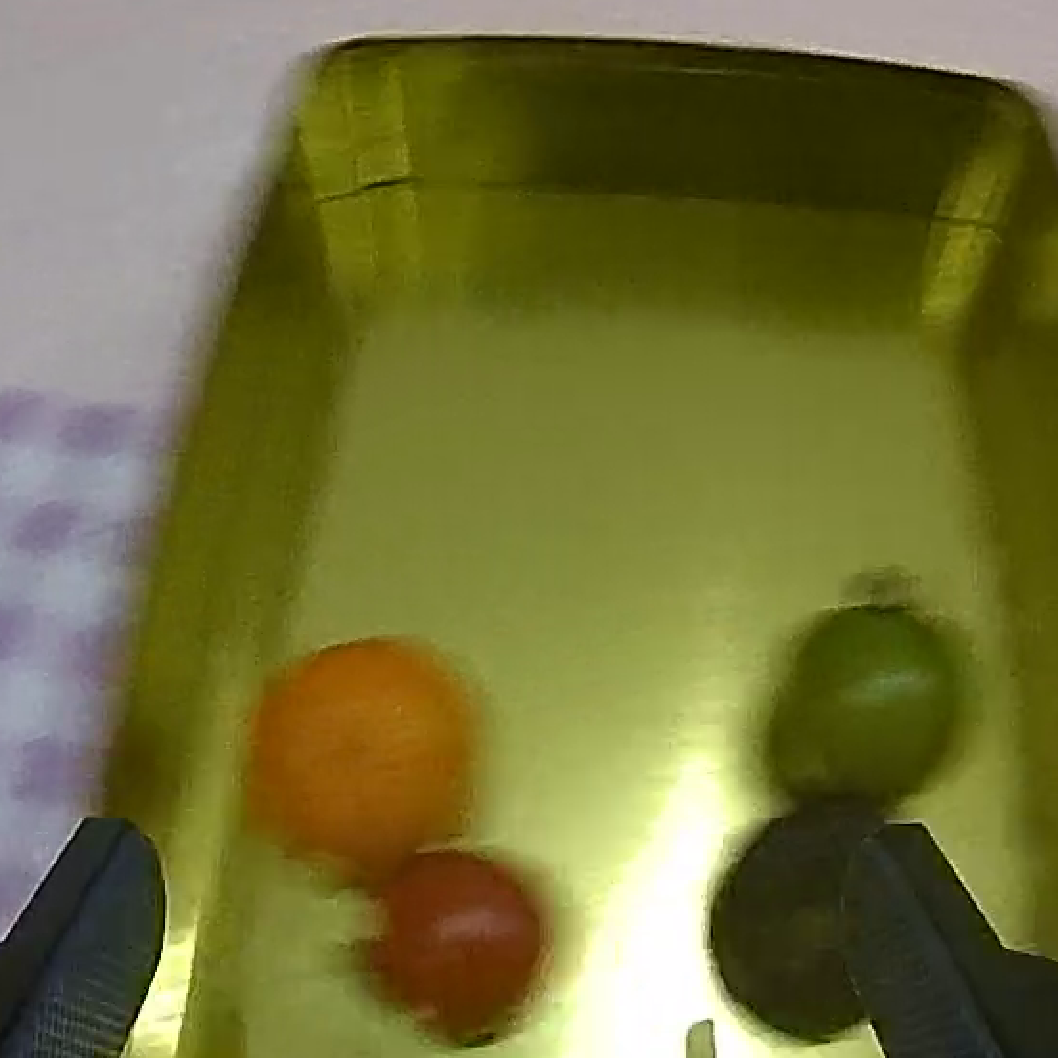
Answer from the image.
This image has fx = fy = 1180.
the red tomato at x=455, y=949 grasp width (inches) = 1.1
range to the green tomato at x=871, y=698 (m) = 0.190
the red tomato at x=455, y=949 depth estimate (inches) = 6.9
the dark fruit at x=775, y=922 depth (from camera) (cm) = 17.6
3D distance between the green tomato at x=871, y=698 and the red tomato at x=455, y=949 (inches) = 3.1
